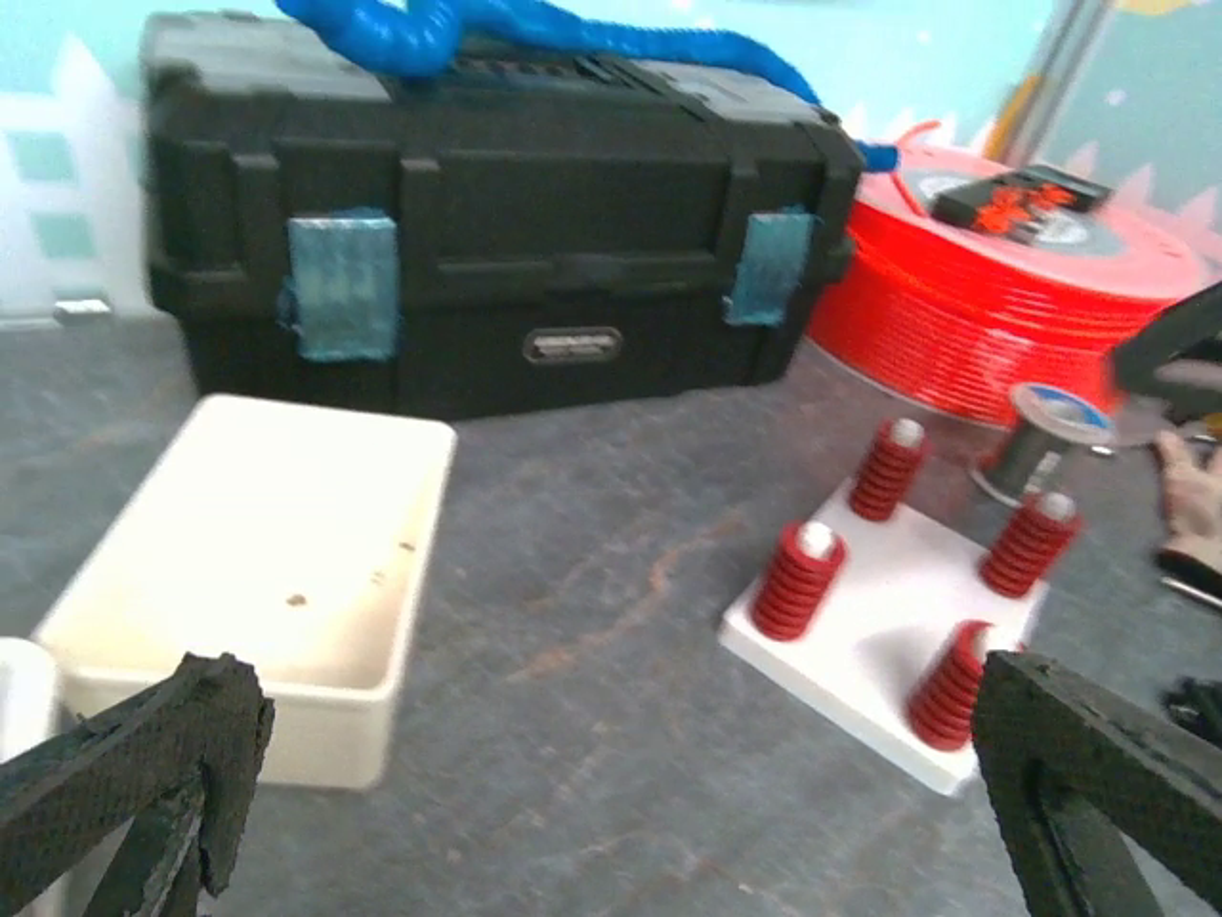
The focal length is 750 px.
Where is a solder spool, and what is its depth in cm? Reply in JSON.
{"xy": [1058, 425], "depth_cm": 46.4}
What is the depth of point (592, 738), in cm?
30.6
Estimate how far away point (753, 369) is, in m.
0.54
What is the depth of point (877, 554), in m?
0.41
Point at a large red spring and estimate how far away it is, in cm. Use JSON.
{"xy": [808, 558], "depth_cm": 32.0}
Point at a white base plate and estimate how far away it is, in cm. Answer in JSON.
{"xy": [905, 583], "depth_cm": 39.4}
